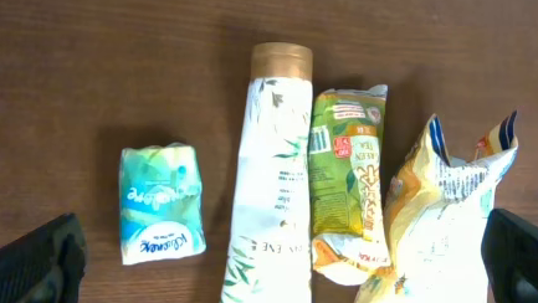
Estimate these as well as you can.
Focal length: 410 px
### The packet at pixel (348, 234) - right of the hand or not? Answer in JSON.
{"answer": true}

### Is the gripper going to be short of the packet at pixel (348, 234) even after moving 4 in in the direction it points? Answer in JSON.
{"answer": true}

